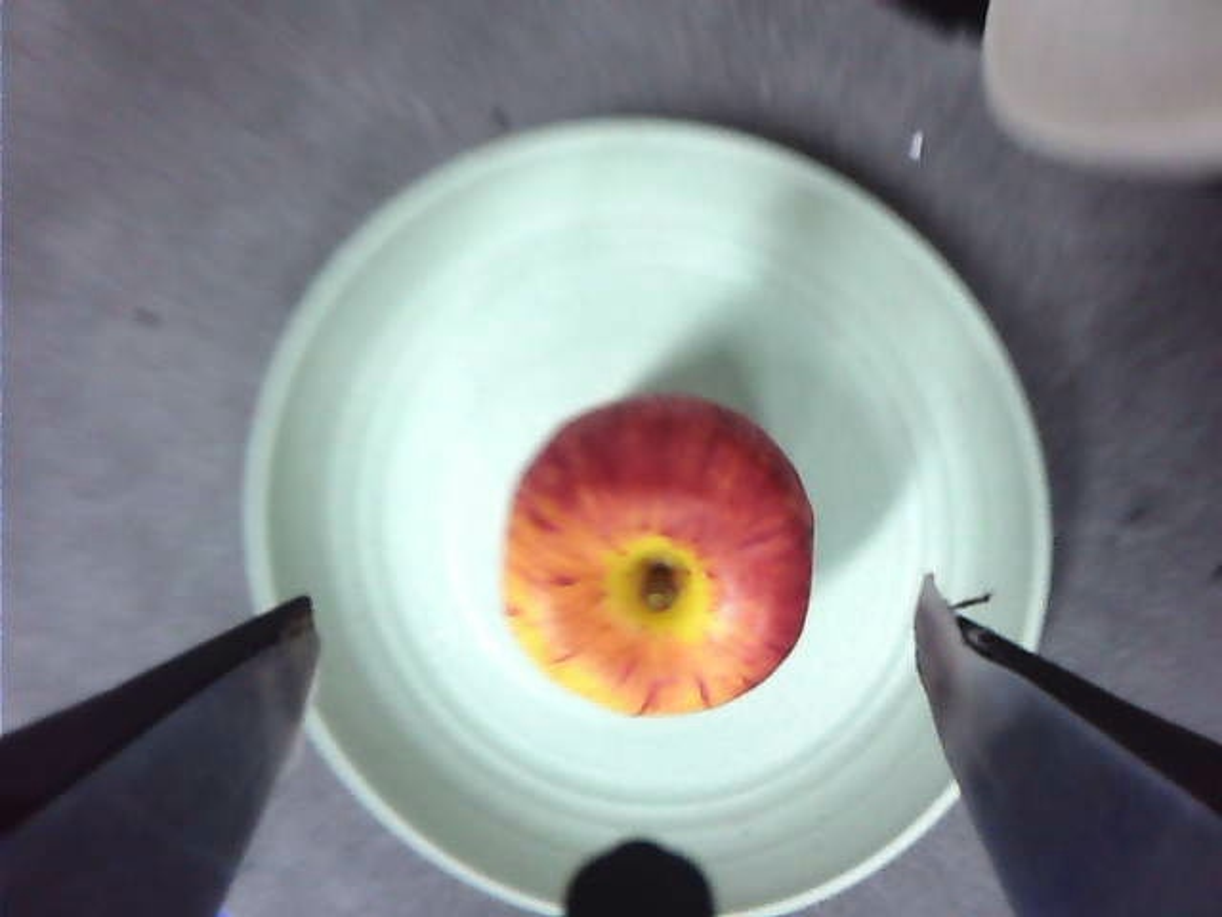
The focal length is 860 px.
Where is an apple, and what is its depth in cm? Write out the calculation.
Location: (659, 553)
Opposite edges: (658, 396), (658, 713)
Span in pixels = 713 - 396 = 317 px
Actual span ≈ 6.6 cm
Distance = focal length × actual span / span in pixels = 860 × 6.6 / 317 = 17.9 cm
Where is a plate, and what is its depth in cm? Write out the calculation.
Location: (579, 266)
Opposite edges: (245, 509), (1048, 523)
Span in pixels = √((1048 - 245)² + (523 - 509)²) = 803 px
Actual span ≈ 20.0 cm
Distance = focal length × actual span / span in pixels = 860 × 20.0 / 803 = 21.4 cm
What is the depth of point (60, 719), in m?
0.090
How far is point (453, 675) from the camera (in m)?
0.242
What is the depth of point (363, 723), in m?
0.236
